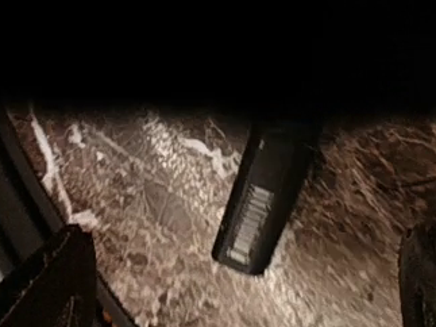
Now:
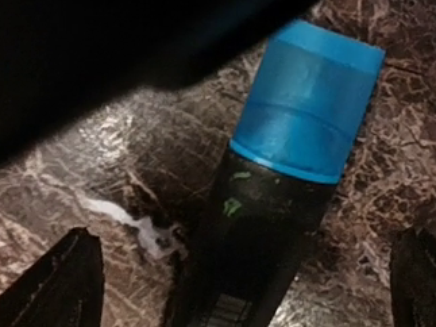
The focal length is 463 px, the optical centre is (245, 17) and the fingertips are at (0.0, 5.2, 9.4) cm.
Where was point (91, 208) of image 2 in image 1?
[185, 144]
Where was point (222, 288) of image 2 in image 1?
[255, 185]
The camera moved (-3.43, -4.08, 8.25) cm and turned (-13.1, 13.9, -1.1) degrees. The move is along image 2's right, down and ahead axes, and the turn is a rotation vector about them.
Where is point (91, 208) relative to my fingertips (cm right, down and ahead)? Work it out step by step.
Match in image 1: (185, 144)
Lens distortion: significant, but it mostly cancels in the depth
Without the rotation = (185, 144) rotated by (13.1, -13.9, 1.1) degrees = (67, 37)
Shift in y = 37 - 208 = -171 px
Pixels from centre = 37 - 17 = 20 px
Depth = (focal length * move down - pixels from centre * move ahead) / shift = (463 * (-4.08) - 20 * 8.25) / (-171) = (-1889.04 - 165) / (-171) = -2054.04 / (-171) = 12.0 cm
Right of the camera ~ -4.4 cm
Down from the camera ~ 5.5 cm
Offset = (right, down, depth) - fingertips = (-4.4, 5.5, 12.0) - (0.0, 5.2, 9.4) = (-4.4, 0.3, 2.6) cm
Between the fingers? no
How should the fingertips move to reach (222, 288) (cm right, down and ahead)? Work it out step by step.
Match in image 1: (255, 185)
Lens distortion: too large to triangulate
Estimated depth ~ 9.9 cm
Right of the camera ~ -0.6 cm
Down from the camera ~ 6.6 cm
Offset = (right, down, depth) - fingertips = (-0.6, 6.6, 9.9) - (0.0, 5.2, 9.4) = (-0.6, 1.4, 0.5) cm
Between the fingers? maybe
